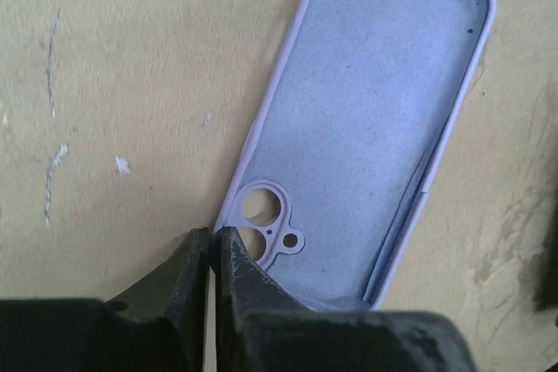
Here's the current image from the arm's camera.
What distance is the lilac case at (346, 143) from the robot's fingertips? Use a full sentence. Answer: Measured from the fingertips, the lilac case at (346, 143) is 72 millimetres away.
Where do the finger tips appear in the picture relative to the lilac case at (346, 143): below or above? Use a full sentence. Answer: The finger tips appear below the lilac case at (346, 143) in the picture.
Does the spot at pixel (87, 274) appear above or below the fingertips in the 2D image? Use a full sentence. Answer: The spot at pixel (87, 274) appears below the fingertips in the 2D image.
